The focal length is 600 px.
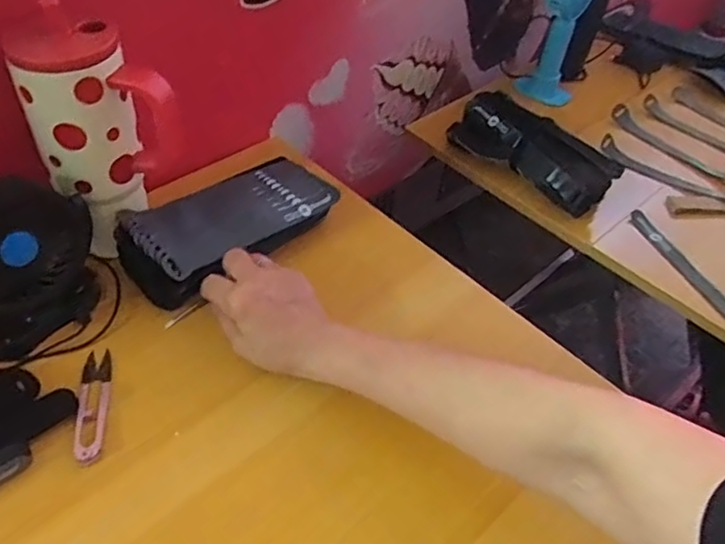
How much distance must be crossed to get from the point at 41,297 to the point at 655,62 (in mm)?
1115

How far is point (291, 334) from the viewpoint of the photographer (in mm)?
471

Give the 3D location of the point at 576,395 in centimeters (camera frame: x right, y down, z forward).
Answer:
(13.0, 7.5, 37.7)

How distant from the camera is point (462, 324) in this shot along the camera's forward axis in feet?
1.82

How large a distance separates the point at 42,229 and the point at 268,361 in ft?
0.71

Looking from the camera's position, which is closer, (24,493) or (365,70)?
(24,493)

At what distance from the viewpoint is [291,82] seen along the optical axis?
720mm

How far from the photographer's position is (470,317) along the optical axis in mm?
561

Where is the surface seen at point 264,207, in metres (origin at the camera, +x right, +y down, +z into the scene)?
(-0.098, -0.064, 0.594)

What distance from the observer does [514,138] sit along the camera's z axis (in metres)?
0.76

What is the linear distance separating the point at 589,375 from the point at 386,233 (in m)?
0.23

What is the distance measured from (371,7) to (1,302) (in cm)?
52.2

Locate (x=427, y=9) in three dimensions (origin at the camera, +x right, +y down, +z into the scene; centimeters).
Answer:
(8.5, -34.8, 79.8)

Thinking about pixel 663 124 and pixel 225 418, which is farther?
pixel 663 124

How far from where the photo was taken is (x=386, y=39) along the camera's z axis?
78.3 cm

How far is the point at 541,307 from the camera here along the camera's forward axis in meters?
1.30

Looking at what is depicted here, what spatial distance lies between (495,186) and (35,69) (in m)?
0.54

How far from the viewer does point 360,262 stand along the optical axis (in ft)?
1.93

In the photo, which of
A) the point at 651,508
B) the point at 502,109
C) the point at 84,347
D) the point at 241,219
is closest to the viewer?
the point at 651,508

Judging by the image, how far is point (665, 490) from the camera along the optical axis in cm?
33.5

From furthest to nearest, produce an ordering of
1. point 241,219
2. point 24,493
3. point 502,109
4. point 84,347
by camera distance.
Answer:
point 502,109
point 241,219
point 84,347
point 24,493

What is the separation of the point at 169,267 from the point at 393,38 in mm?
458
